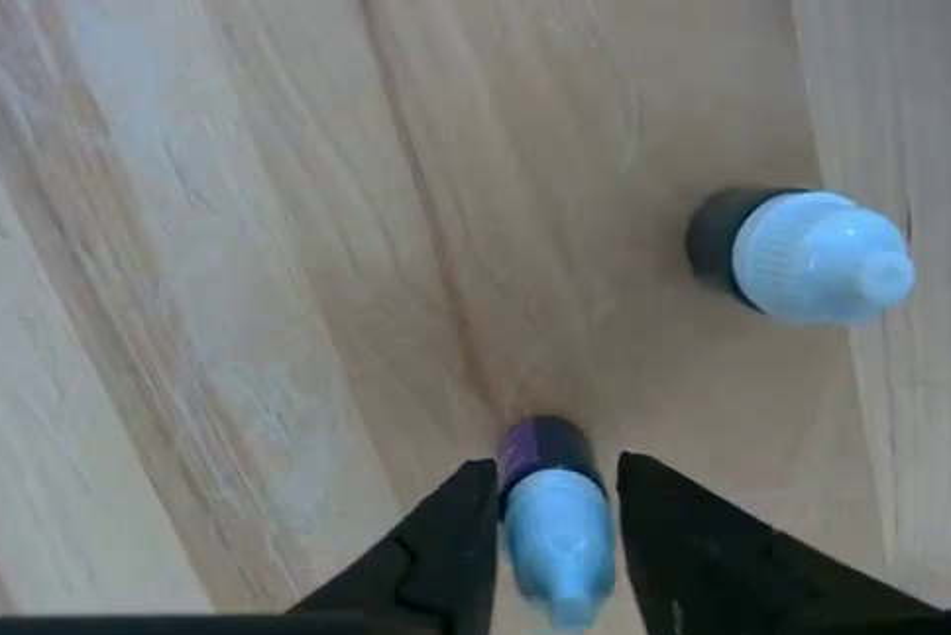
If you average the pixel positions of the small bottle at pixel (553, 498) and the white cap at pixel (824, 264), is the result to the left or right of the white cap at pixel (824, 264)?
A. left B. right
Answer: A.
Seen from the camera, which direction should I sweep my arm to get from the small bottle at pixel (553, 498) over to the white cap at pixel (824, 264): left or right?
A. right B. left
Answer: A.
